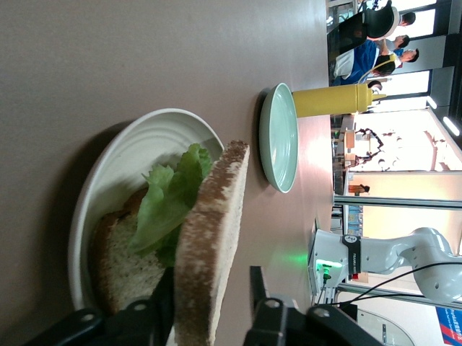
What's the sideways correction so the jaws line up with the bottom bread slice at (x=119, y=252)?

The lateral offset of the bottom bread slice at (x=119, y=252) from the gripper fingertips is 63 mm left.

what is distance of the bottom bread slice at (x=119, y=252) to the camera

The bottom bread slice at (x=119, y=252) has a depth from the camera of 179 mm.

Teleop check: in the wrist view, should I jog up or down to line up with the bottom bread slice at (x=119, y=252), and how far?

The up/down move of the end effector in its own frame that lines it up with the bottom bread slice at (x=119, y=252) is 11 mm up.

